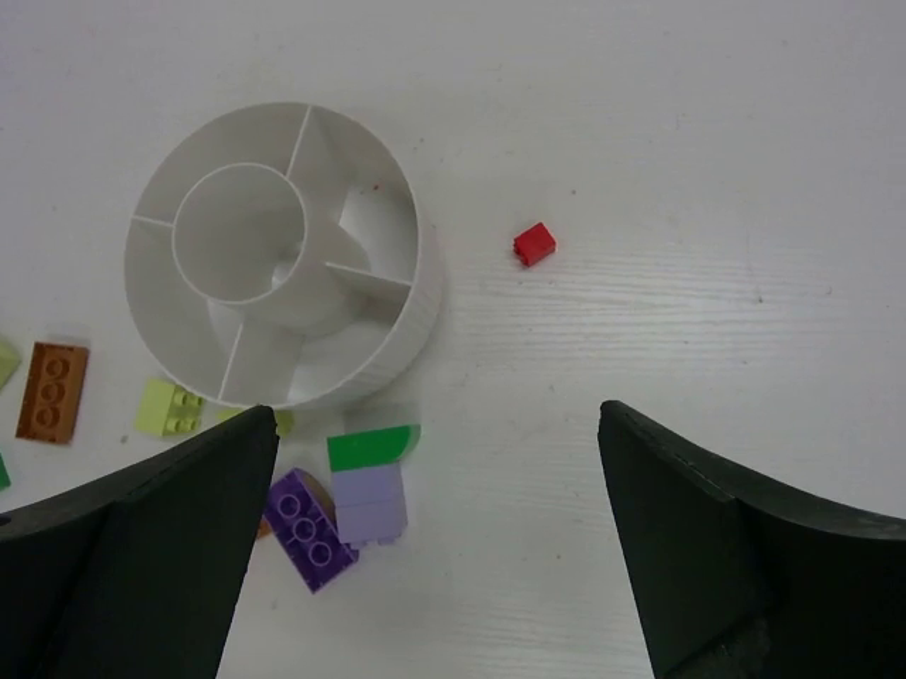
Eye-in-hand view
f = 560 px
Operator: If the robot picked up the tiny red brick @ (x=535, y=244), would it need to carry it left or right to reach the orange-brown studded plate @ (x=48, y=413)?
Robot: left
Operator: I need the yellow-green lego @ (x=171, y=409) at the tiny red brick @ (x=535, y=244). Do I move it left or right in the picture?
Robot: right
Operator: Please state whether the orange-brown studded plate @ (x=48, y=413) is down or up from the tiny red brick @ (x=535, y=244) in the image frame.
Robot: down
Operator: Does pushing the gripper 20 centimetres ahead make its fingertips undershoot the orange-brown studded plate @ (x=48, y=413)?
Robot: Nope
